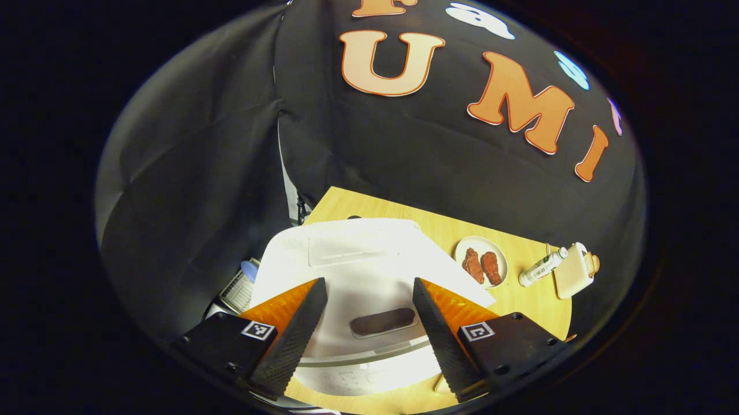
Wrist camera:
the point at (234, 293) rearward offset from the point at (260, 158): 4.3 inches.
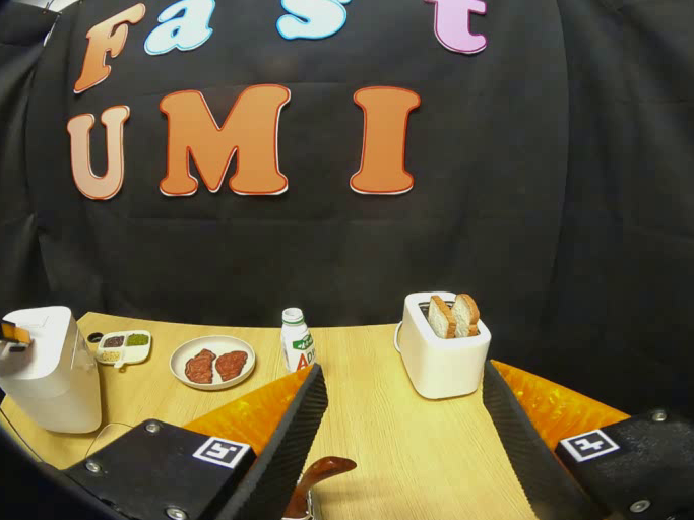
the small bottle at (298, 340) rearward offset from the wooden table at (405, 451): 5.2 inches.
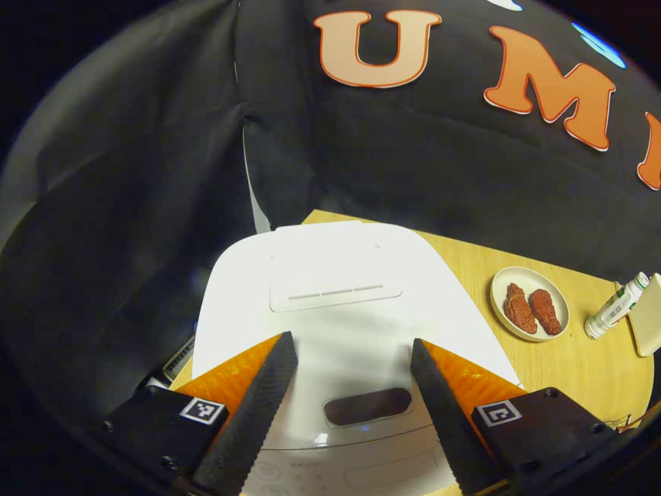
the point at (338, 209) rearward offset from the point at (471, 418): 29.2 inches.
